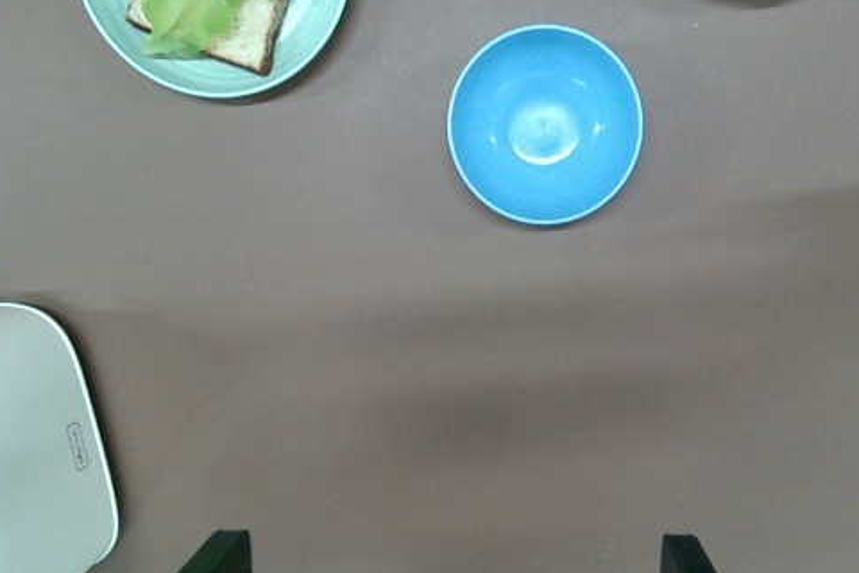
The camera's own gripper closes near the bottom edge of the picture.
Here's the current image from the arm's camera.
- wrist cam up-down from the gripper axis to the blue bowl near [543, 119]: 15.4cm up
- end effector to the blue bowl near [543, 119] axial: 35.9cm
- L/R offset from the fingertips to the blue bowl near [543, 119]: 3.9cm to the right
